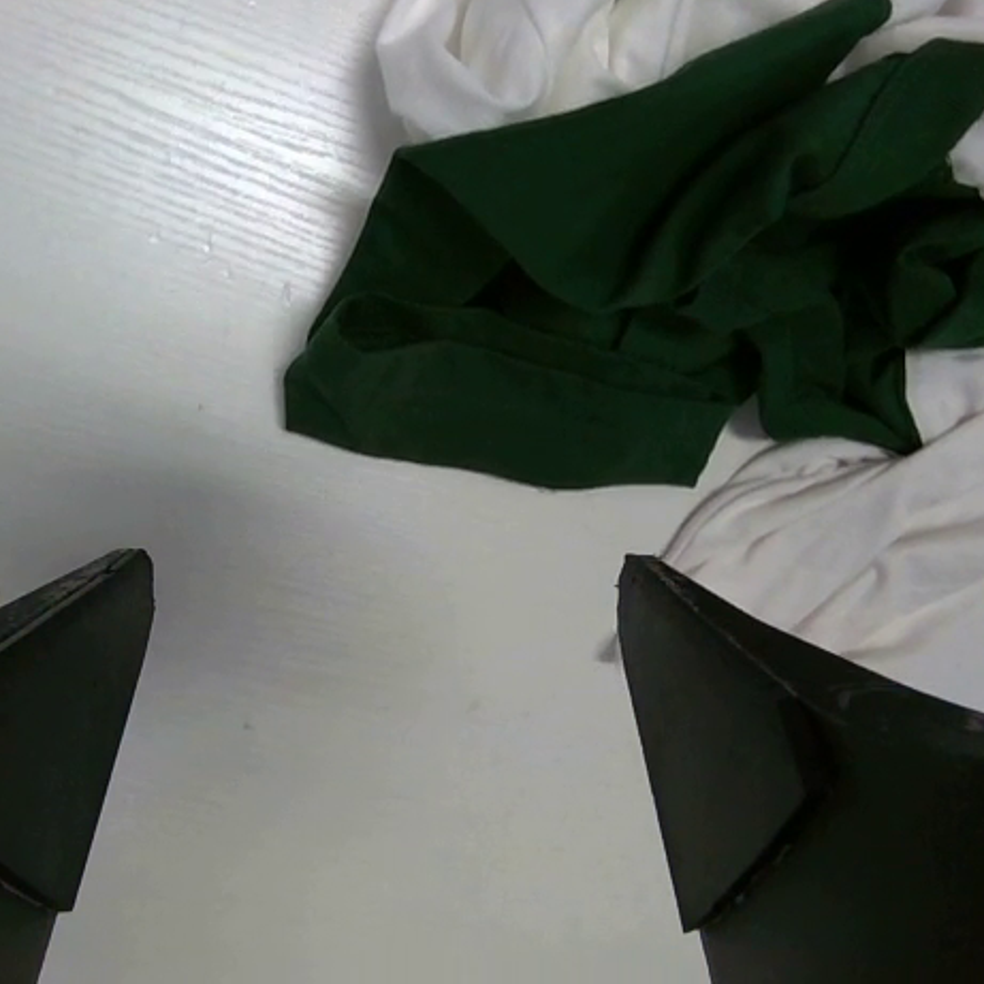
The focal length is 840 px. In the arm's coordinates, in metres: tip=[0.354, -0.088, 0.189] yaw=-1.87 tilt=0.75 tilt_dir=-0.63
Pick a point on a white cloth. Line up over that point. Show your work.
White cloth: at (492, 43)
Spot straight below the gripper: (265, 439)
Error right in the picture: about 0.064 m
Error up in the picture: about 0.125 m
Picture right, in the arm's axes = (cos(yaw), sin(yaw)) = (cos(-1.87), sin(-1.87)) = (-0.295, -0.956)
Picture up, in the arm's axes = (-sin(yaw), cos(yaw)) = (0.956, -0.295)
Move = error right * picture right + error up * picture up = 0.064 * (-0.295, -0.956) + 0.125 * (0.956, -0.295) = (0.101, -0.098) m
New position = tip + move = (0.354, -0.088) + (0.101, -0.098) = (0.455, -0.186) m
Length of the move = sqrt(0.101^2 + (-0.098)^2) = 0.141 m
Lined up to begin with (within 0.02 m)? 0.141 >= 0.02, so no
